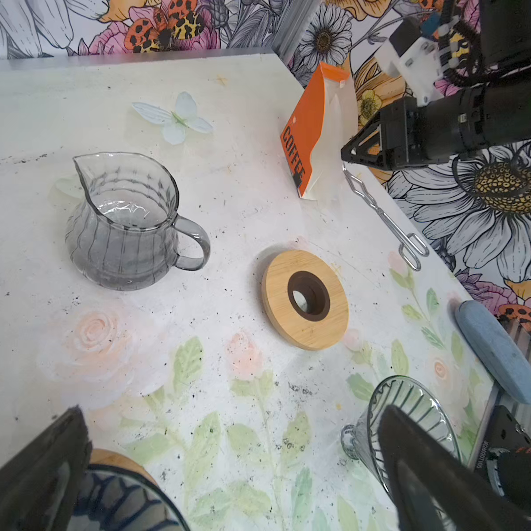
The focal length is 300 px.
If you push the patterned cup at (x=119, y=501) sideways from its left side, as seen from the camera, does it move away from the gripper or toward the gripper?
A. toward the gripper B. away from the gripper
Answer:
A
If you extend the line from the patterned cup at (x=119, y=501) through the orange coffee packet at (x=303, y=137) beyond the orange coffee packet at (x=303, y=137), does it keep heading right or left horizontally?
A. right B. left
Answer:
A
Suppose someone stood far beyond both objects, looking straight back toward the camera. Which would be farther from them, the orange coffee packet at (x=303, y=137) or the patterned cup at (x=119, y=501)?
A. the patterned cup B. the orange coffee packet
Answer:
A
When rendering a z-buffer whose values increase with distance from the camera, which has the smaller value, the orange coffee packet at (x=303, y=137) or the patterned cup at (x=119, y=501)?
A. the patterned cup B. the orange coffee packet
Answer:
A
